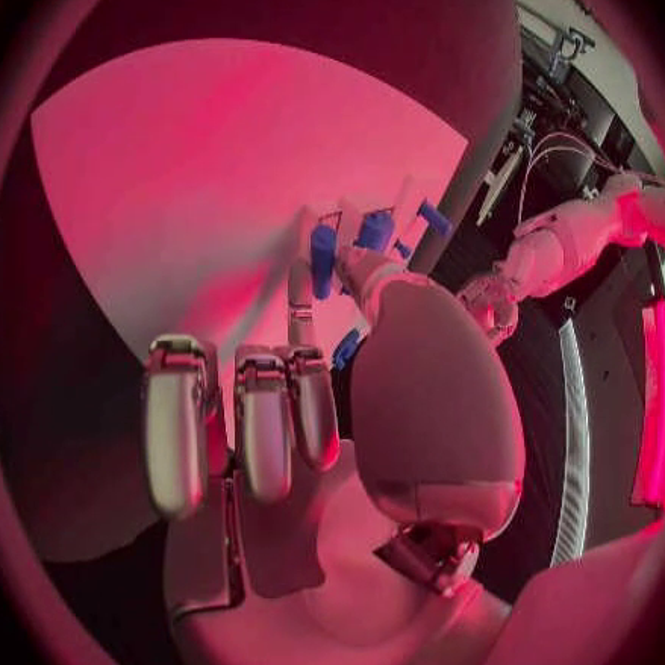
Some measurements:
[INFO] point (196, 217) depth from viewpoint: 7.3 cm
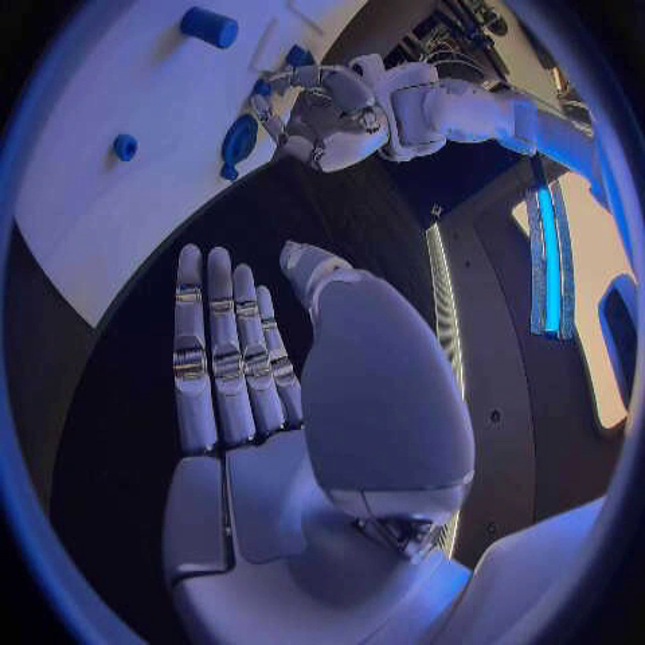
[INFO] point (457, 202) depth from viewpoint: 181.1 cm
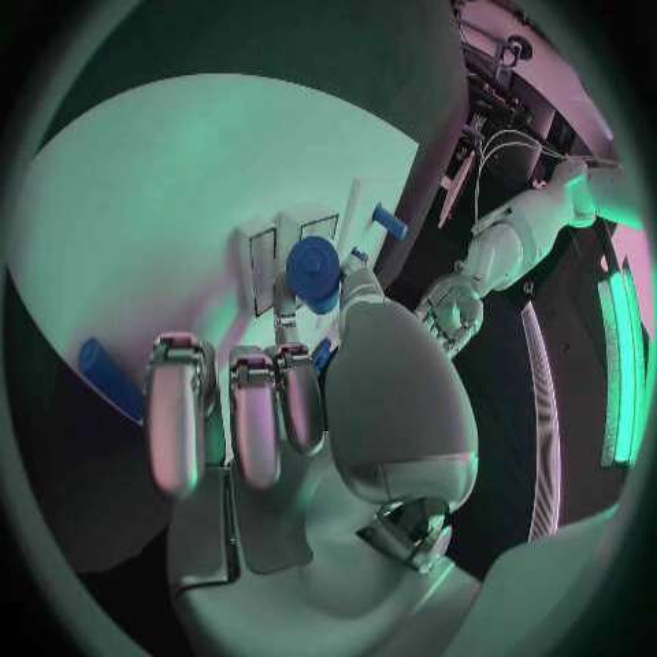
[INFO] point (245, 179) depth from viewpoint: 8.1 cm
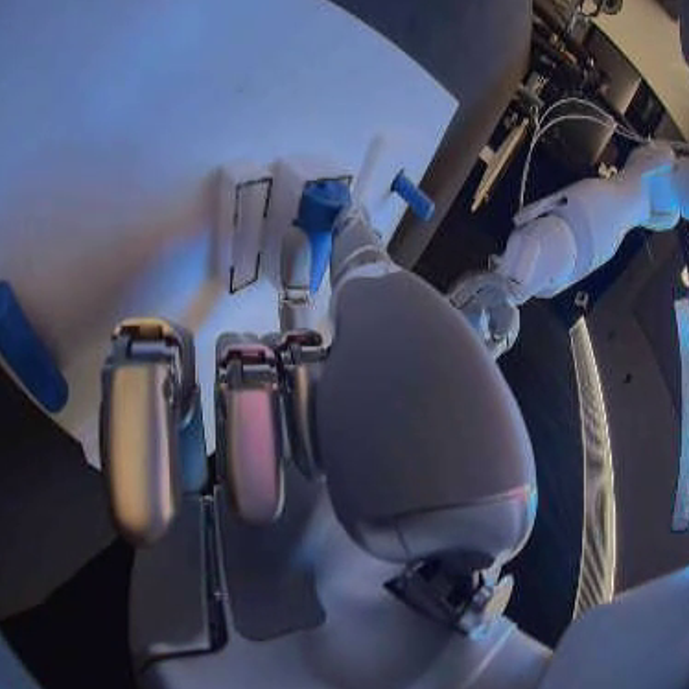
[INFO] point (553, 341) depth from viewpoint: 166.3 cm
